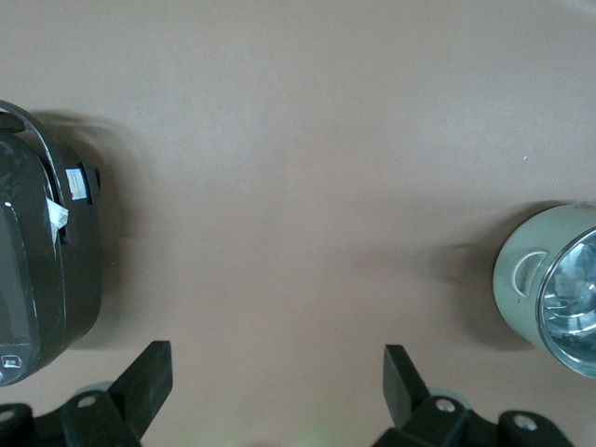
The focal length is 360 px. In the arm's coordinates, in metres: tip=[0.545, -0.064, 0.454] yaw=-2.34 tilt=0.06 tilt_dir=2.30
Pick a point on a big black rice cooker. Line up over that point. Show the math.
Big black rice cooker: at (42, 270)
Where the gripper would land: (296, 225)
Error right in the picture ≈ -0.325 m
Error up in the picture ≈ -0.029 m
Picture right, in the arm's axes = (cos(yaw), sin(yaw)) = (cos(-2.34), sin(-2.34)) = (-0.696, -0.718)
Picture up, in the arm's axes = (-sin(yaw), cos(yaw)) = (0.718, -0.696)
Move = error right · picture right + error up · picture up = -0.325 · (-0.696, -0.718) + (-0.029) · (0.718, -0.696) = (0.205, 0.254) m
Target = tip + move = (0.545, -0.064) + (0.205, 0.254) = (0.750, 0.190) m
Length of the move = √(0.205² + 0.254²) = 0.326 m
Lined up already (within 0.02 m)? 0.326 ≥ 0.02, so no
